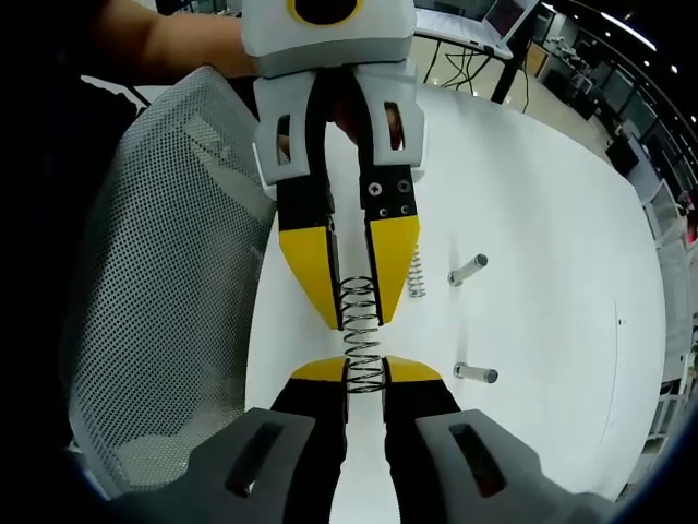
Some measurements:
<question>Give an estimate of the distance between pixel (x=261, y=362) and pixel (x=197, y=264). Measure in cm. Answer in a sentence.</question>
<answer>The distance of pixel (x=261, y=362) from pixel (x=197, y=264) is about 11.0 cm.</answer>
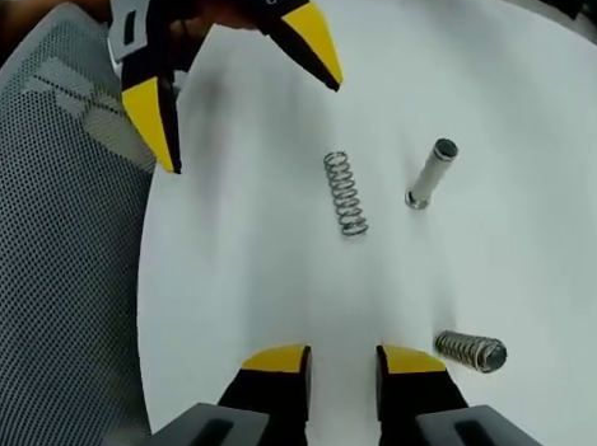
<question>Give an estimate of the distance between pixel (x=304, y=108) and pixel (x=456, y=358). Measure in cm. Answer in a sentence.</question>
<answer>The distance of pixel (x=304, y=108) from pixel (x=456, y=358) is about 19.7 cm.</answer>
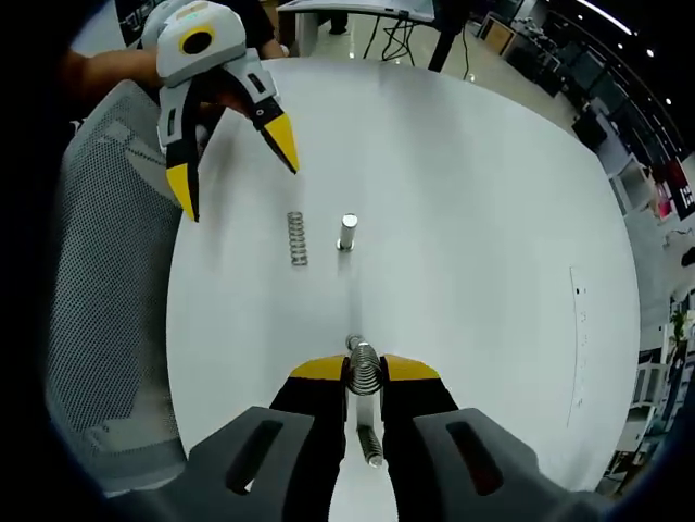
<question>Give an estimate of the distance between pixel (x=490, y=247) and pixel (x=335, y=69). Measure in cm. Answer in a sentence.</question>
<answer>The distance of pixel (x=490, y=247) from pixel (x=335, y=69) is about 40.8 cm.</answer>
